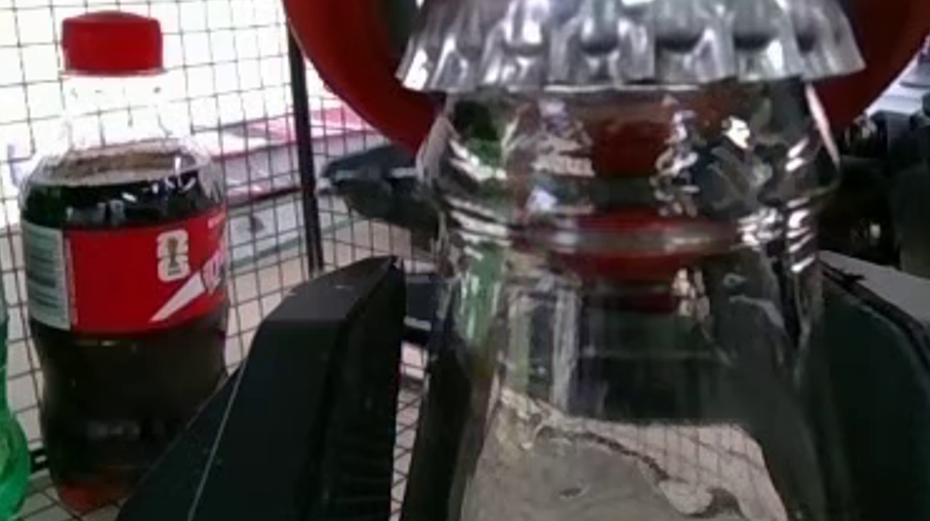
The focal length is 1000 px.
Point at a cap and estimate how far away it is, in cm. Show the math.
Pixel: (630, 31)
Edge pixels: (418, 31), (846, 17)
Apparent size = sqrt((846 - 418)^2 + (31 - 17)^2) = 428 px
Real size: about 3.1 cm
Depth = focal length * real size / apparent size = 1000 * 3.1 / 428 = 7.2 cm
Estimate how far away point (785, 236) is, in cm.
7.5
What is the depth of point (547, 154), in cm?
7.1
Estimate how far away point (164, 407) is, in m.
0.333
